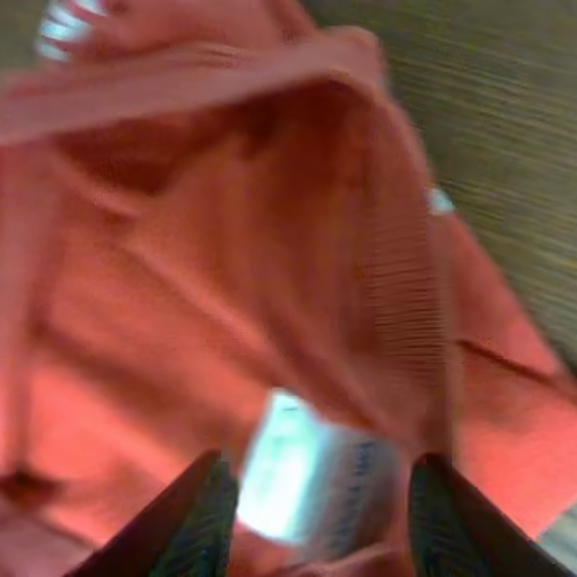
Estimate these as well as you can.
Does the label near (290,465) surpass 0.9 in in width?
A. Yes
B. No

A. Yes

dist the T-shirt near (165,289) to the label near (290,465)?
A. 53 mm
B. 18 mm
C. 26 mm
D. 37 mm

A. 53 mm

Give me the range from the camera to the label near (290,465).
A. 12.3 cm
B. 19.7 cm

A. 12.3 cm

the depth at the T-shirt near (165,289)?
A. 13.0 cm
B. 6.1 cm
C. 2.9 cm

A. 13.0 cm

